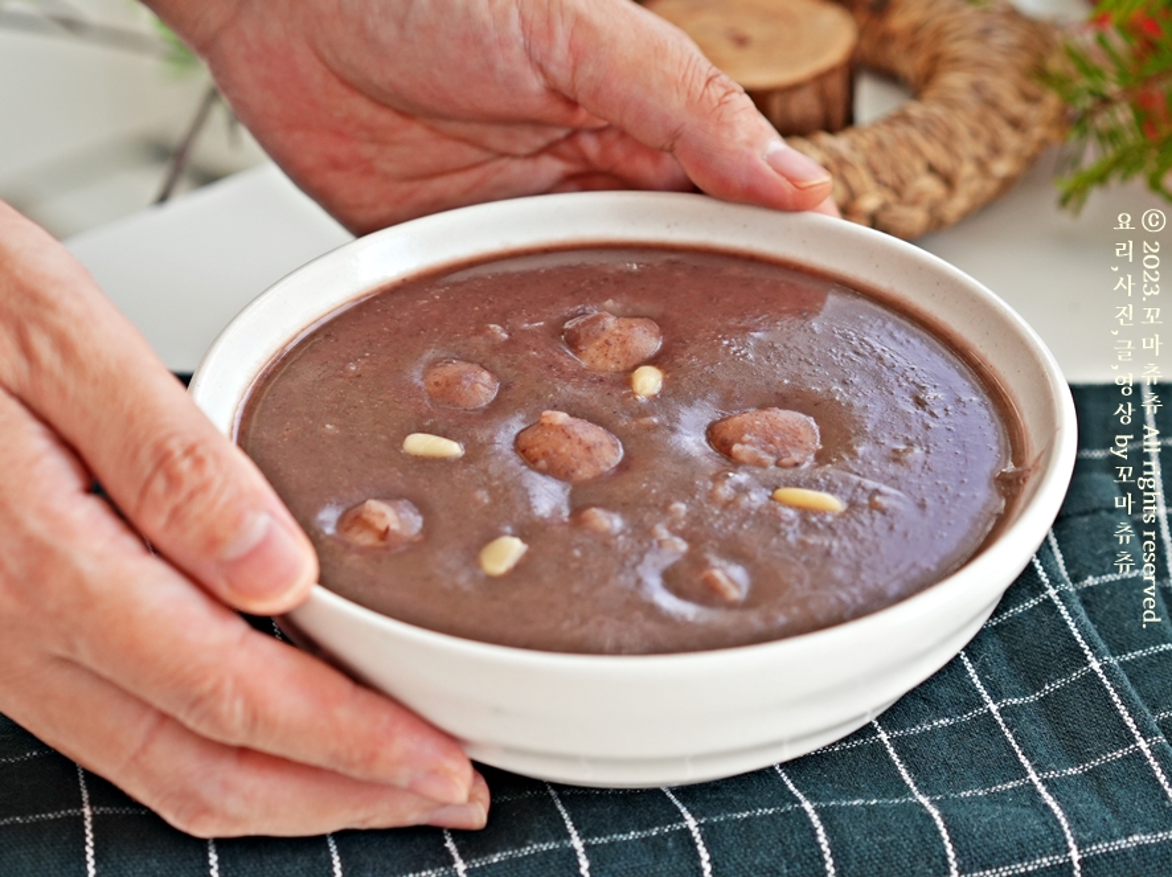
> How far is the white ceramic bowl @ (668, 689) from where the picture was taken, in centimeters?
I'd estimate 34.3 centimeters.
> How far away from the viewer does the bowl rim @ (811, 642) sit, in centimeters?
About 34.6 centimeters from the camera.
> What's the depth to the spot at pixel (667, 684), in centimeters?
34.2 centimeters, roughly.
